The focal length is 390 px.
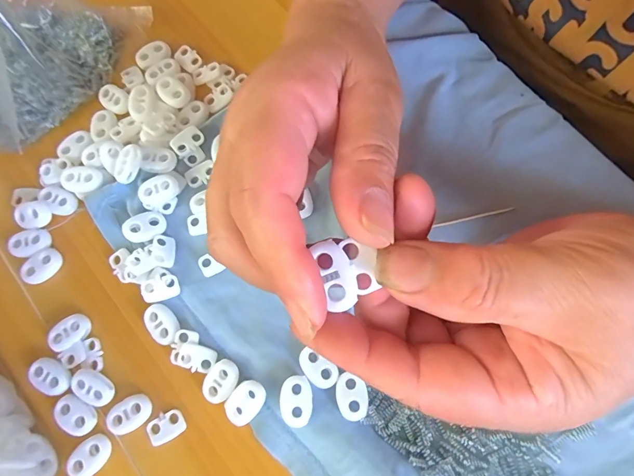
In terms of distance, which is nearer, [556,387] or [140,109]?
[556,387]

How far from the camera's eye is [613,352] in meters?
0.106

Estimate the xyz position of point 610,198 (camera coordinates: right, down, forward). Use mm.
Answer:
(161, -22, 213)

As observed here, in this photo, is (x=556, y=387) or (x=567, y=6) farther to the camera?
(x=567, y=6)

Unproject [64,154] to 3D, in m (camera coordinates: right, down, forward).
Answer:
(-0.149, -0.049, 0.229)

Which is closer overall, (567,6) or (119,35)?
(567,6)

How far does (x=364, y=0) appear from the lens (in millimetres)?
165

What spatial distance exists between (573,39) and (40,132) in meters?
0.311

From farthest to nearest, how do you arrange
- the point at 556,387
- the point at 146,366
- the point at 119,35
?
the point at 119,35, the point at 146,366, the point at 556,387

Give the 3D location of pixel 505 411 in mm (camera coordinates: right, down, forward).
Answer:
(54, 49, 111)

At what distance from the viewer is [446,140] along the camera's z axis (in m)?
0.224

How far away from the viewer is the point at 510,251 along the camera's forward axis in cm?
11.2

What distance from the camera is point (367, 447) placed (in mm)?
181

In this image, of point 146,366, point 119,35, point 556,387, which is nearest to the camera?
point 556,387

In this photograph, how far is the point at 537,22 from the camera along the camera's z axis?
0.724 ft

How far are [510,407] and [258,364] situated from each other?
120mm

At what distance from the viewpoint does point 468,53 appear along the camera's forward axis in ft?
0.781

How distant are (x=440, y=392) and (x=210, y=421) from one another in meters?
0.131

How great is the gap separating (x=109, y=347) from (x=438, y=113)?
0.225 m

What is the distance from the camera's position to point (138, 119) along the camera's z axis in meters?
0.227

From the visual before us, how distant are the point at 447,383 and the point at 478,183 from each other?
0.451 ft

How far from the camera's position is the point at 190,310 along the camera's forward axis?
0.676 ft

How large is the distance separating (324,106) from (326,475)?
0.164 metres
